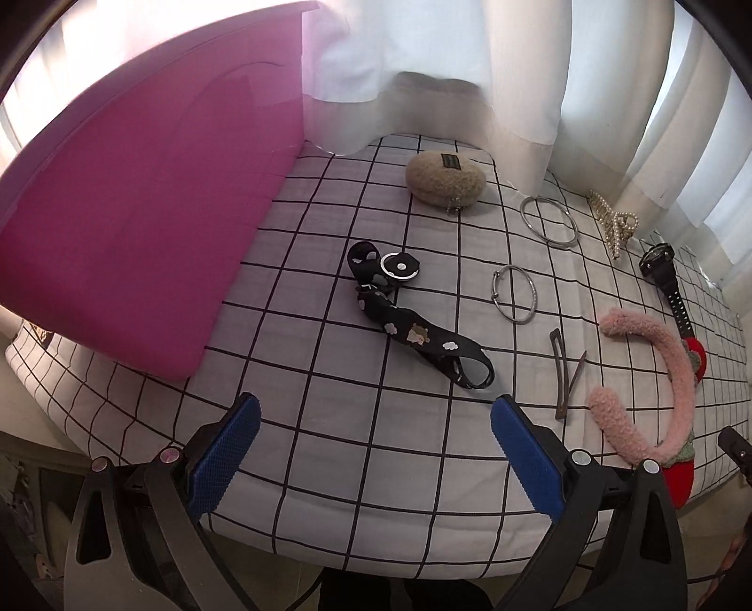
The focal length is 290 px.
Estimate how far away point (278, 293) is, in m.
0.215
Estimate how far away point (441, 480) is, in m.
0.157
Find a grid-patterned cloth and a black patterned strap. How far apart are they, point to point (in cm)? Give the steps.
Grid-patterned cloth: pixel (374, 465), depth ≈ 16.2 cm
Black patterned strap: pixel (445, 348), depth ≈ 17.5 cm
Gap across the image ≈ 8.4 cm
Depth gap = 17.5 − 16.2 = 1.3 cm
Total distance = √(gap across the image² + depth gap²) = √(8.4² + 1.3²) = 8.5 cm
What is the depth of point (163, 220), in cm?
11.3
